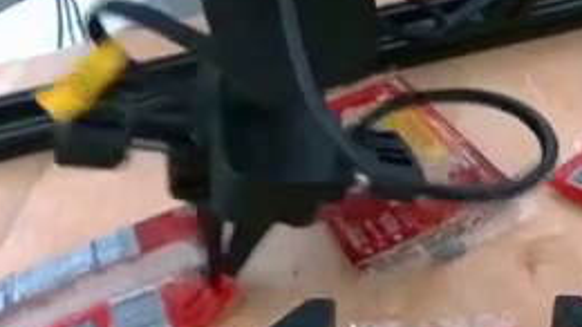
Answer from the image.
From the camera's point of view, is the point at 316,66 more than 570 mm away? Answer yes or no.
no
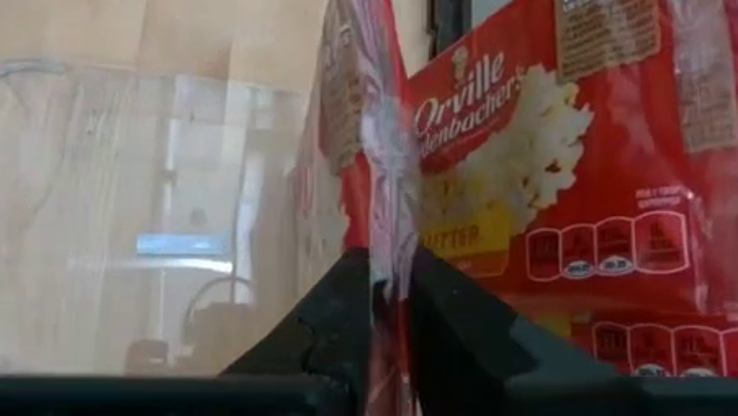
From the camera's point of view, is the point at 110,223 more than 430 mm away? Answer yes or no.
no
